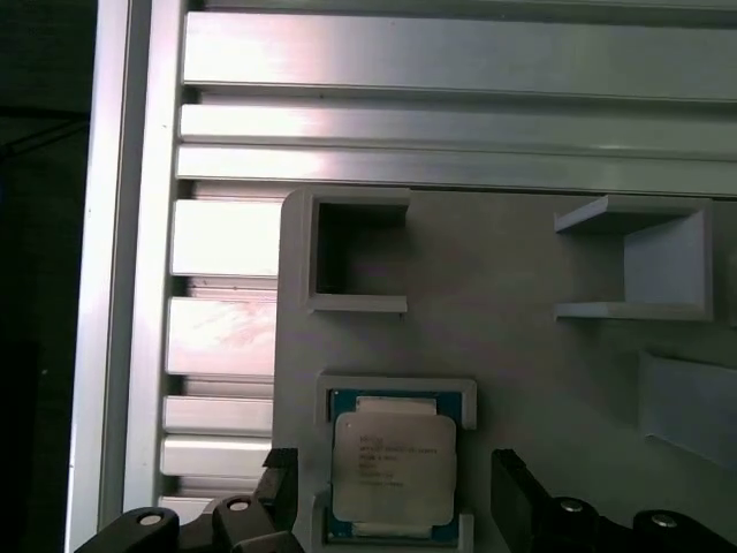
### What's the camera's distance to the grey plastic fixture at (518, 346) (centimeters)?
Approx. 17.6 centimeters

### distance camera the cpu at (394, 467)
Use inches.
Approx. 6.2 inches

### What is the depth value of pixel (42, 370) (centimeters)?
Approx. 100.2 centimeters

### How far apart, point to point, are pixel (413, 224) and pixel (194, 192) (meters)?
Approx. 0.093 meters

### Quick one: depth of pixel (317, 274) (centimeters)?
Approx. 14.2 centimeters

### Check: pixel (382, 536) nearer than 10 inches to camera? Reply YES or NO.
YES

